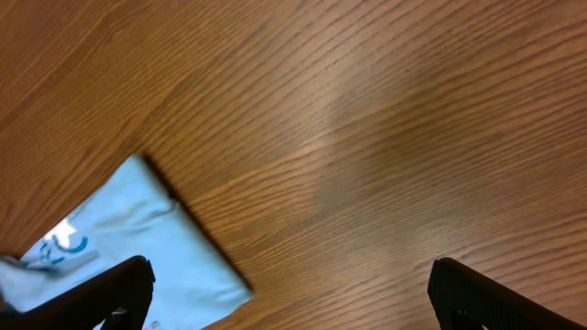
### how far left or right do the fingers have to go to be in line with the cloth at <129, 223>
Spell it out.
Two hundred two millimetres left.

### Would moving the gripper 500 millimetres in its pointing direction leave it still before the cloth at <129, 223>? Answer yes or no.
No.

